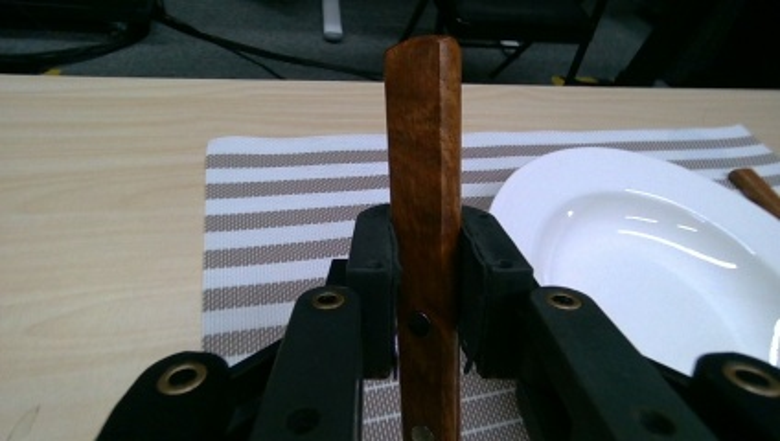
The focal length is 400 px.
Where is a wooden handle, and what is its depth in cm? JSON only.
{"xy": [424, 309], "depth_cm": 9.1}
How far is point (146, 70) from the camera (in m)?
1.320
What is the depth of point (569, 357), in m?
0.057
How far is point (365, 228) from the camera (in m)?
0.091
